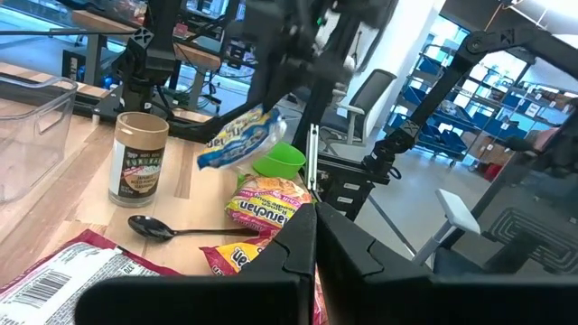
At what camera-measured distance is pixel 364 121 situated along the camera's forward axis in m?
2.62

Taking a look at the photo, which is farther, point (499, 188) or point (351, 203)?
point (499, 188)

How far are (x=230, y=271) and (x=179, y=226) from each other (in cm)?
11.5

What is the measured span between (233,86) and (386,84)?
5.807ft

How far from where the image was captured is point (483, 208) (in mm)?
1208

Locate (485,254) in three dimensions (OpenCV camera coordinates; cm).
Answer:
(81.9, 37.3, 121.9)

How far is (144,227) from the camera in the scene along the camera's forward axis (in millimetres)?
333

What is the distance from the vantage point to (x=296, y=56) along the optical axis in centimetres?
35.8

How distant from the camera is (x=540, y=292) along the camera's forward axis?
0.04 meters

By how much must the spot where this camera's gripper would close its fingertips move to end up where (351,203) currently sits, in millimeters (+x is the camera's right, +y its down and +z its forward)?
(154, 84, 681)

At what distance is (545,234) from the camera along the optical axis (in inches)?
43.55

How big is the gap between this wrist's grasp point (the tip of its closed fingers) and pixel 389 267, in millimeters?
50

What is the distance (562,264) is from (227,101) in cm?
306.0

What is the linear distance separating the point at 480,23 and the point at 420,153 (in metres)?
2.26

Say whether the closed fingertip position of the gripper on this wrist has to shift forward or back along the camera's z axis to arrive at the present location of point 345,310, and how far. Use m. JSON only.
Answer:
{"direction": "back", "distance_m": 0.041}

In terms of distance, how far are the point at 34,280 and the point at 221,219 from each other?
0.22 meters

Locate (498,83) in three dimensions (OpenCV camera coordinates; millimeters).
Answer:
(3345, -1318, 4654)

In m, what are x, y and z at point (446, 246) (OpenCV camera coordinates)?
(0.666, 0.348, 1.243)

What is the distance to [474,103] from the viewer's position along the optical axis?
4769mm

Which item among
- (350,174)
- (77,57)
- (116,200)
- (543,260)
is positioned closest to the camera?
(116,200)

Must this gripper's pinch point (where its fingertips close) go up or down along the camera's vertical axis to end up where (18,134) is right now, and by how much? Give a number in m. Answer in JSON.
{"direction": "up", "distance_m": 0.051}

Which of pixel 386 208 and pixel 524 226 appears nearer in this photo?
pixel 524 226

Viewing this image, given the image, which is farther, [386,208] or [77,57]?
[386,208]

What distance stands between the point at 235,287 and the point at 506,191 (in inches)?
55.98

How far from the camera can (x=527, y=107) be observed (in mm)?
4647

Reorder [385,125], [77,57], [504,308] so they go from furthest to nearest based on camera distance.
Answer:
[385,125]
[77,57]
[504,308]

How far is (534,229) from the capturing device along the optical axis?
112.1 centimetres
